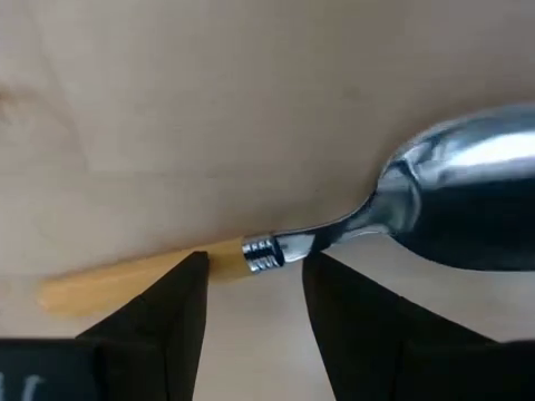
### Looking at the image, does the spoon near 486,189 sit to the right of the end effector?
A) Yes
B) No
A)

### In this picture, how far from the camera is the spoon near 486,189?
A) 0.3in
B) 1.5in
C) 0.7in
D) 3.3in
D)

